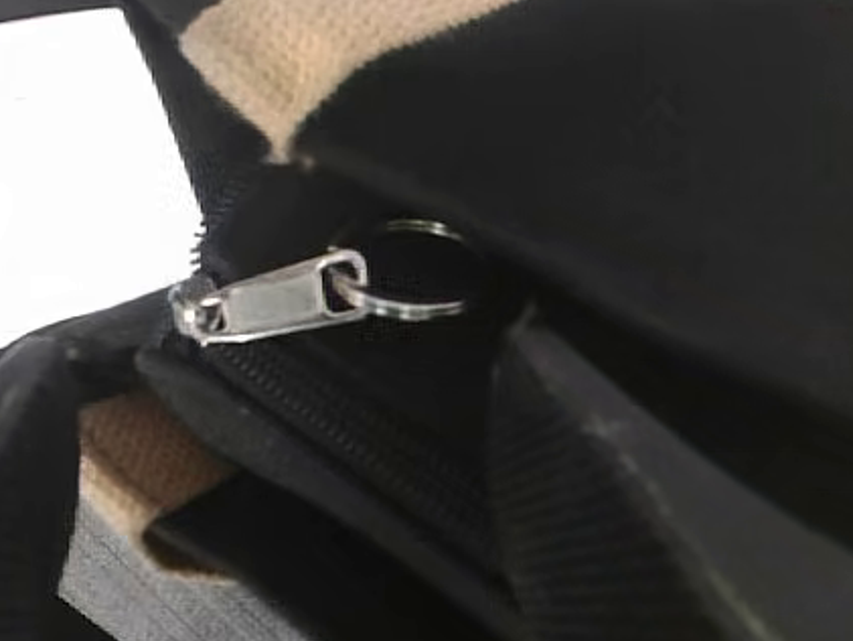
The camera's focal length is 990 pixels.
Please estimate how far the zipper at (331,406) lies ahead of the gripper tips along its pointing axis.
Around 0.5 inches forward.
